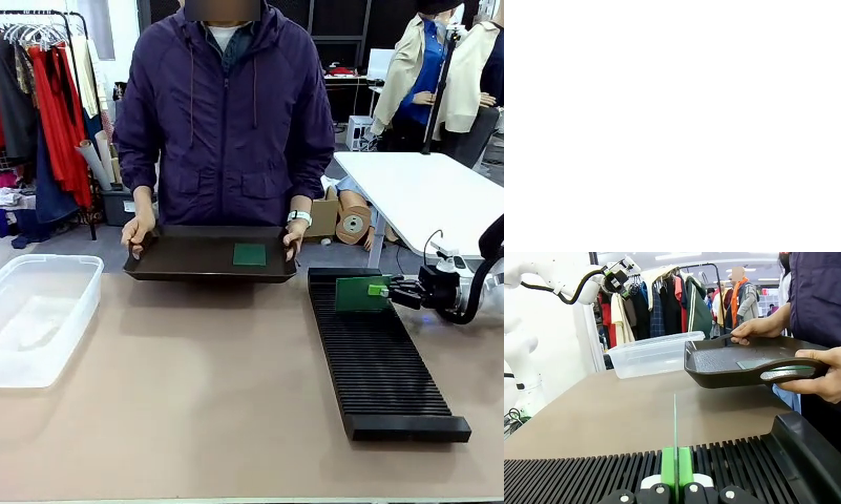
Is pixel (727, 366) nearer the camera than pixel (827, 464) is? (Y/N) Answer: N.
Taking depth into account, what's the distance between pixel (727, 366) and pixel (536, 408)? Spell it out. Answer: Eight hundred one millimetres.
What's the length of the vector from pixel (654, 347) to pixel (827, 464)? Spell it out. Answer: Six hundred twenty-six millimetres.
How far apart, point to point, are pixel (722, 309) and pixel (722, 255)? Spell it out. Answer: Two thousand five hundred ninety-nine millimetres.
Is pixel (722, 309) nearer to the camera than pixel (727, 365), or the other way round? Answer: Pixel (727, 365).
Need depth of pixel (536, 408) from the camera. Spell it out. Answer: Eight hundred eighty-nine millimetres.
